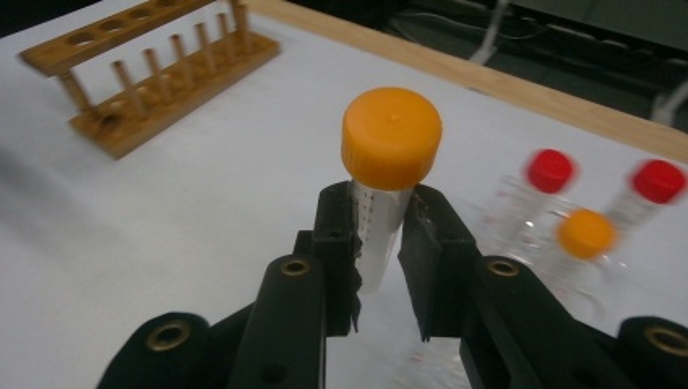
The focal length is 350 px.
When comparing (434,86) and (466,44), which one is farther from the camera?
(466,44)

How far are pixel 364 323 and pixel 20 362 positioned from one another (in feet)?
0.707

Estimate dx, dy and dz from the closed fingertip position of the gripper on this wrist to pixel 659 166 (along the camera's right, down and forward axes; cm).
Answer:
(14.0, -2.0, 5.2)

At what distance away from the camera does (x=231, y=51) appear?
15.53 inches

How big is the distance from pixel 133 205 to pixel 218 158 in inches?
3.23

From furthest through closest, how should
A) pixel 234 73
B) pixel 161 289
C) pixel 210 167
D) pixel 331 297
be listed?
pixel 234 73 > pixel 210 167 > pixel 161 289 > pixel 331 297

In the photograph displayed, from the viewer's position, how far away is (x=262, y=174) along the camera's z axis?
32.4cm

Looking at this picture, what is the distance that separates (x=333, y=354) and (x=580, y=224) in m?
0.160

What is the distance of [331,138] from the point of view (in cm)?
35.7

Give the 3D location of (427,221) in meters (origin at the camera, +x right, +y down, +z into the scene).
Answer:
(0.019, 0.006, 0.081)

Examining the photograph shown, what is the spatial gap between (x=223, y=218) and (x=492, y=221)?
226mm

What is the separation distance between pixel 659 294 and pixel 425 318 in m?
0.287

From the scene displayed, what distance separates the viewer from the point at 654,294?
0.859 feet

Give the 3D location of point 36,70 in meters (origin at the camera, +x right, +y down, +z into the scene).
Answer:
(-0.246, -0.099, 0.280)

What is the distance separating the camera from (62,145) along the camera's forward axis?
33.7cm

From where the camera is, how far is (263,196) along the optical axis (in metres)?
0.307

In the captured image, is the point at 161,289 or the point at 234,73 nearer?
the point at 161,289

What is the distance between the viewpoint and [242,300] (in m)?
0.247

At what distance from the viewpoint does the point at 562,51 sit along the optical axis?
1723 mm

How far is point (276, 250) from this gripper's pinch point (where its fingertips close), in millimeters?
176

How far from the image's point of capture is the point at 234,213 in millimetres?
295

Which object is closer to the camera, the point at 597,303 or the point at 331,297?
the point at 331,297

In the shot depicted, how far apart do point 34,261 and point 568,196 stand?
44.1cm

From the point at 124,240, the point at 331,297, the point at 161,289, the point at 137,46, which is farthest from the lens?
the point at 137,46

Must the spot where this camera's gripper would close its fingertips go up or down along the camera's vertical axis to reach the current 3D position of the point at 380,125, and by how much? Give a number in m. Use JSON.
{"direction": "up", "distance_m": 0.018}

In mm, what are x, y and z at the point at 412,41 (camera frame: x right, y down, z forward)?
(342, -754, 1732)

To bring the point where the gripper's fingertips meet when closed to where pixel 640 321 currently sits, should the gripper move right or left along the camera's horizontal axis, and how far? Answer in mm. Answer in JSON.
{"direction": "right", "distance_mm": 41}
